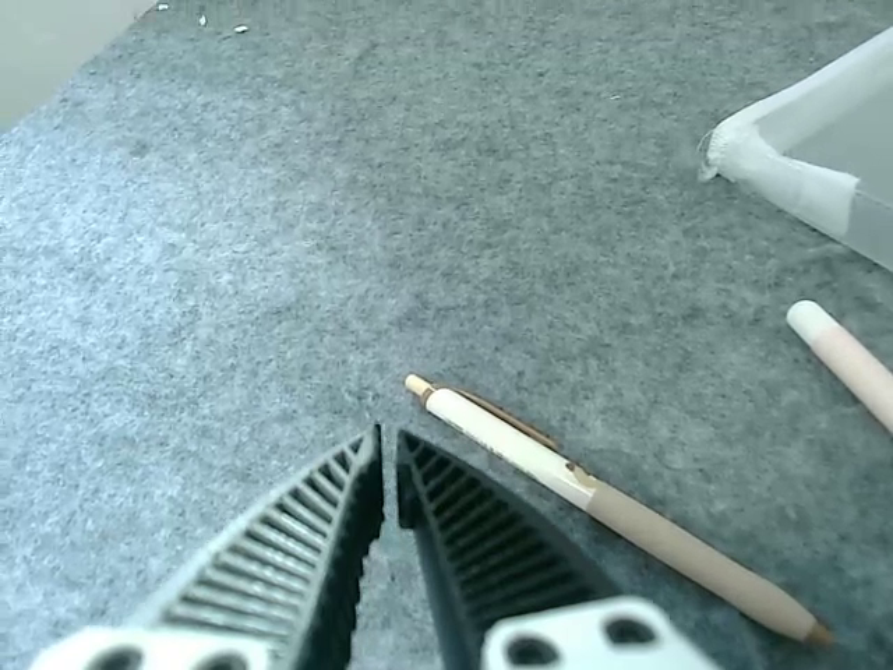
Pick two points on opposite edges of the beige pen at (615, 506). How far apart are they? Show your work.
True size ≈ 13.2 cm
Opposite edges: (410, 375), (823, 640)
Size in the image = √((823 - 410)² + (640 - 375)²) = 491 px
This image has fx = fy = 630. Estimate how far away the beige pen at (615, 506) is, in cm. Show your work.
Distance = focal length × true size / size in the image = 630 × 13.2 / 491 = 16.9 cm
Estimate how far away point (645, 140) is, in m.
0.253
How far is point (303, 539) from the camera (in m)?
0.096
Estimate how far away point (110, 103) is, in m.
0.341
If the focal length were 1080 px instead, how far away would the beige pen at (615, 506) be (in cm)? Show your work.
Distance = focal length × true size / size in the image = 1080 × 13.2 / 491 = 29.0 cm
